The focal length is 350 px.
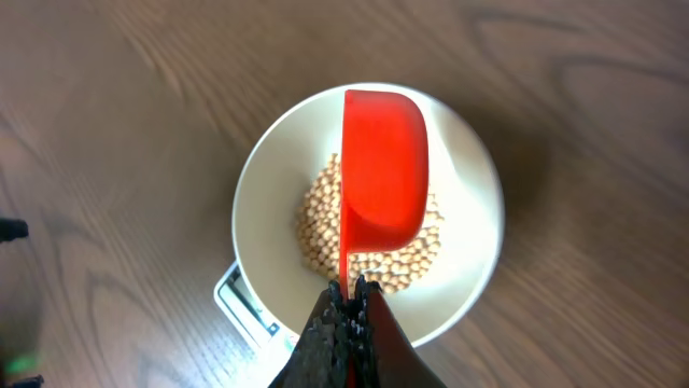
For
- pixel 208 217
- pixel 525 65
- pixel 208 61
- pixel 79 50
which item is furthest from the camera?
pixel 79 50

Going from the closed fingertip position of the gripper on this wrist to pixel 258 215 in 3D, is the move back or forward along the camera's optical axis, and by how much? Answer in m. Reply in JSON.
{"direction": "forward", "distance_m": 0.157}

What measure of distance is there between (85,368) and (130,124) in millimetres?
268

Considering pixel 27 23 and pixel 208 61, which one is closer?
pixel 208 61

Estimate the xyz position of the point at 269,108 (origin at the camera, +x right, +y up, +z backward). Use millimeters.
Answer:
(-75, 88, -366)

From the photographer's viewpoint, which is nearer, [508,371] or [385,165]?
[385,165]

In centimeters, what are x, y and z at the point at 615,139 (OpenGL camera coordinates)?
(21.9, 4.2, -27.7)

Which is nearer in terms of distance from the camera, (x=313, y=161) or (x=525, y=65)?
(x=313, y=161)

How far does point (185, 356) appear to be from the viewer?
0.333 meters

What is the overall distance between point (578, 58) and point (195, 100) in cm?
38.1

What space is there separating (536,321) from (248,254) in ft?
0.727

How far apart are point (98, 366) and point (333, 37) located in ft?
1.372

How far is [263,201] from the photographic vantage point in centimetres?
25.5

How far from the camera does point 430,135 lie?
9.21 inches

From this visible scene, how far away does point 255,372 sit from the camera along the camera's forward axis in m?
0.312

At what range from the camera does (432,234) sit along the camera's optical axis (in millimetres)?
256

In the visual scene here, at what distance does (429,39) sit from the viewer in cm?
33.6

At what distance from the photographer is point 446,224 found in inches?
9.98

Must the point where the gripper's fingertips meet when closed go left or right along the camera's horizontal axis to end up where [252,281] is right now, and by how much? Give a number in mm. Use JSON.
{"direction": "left", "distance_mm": 57}

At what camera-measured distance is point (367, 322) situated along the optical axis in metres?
0.072

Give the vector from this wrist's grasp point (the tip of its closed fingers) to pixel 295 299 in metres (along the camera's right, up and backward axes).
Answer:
(-0.031, -0.038, -0.143)

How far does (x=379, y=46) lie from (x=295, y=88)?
9.5 centimetres

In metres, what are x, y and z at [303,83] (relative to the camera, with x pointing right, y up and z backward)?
(-0.040, 0.113, -0.362)

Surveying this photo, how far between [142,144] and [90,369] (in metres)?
0.243

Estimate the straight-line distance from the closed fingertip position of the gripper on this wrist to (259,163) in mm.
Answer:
170

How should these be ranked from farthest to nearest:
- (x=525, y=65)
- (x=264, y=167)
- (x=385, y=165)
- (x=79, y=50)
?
(x=79, y=50)
(x=525, y=65)
(x=264, y=167)
(x=385, y=165)

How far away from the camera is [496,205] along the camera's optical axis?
19.2 cm
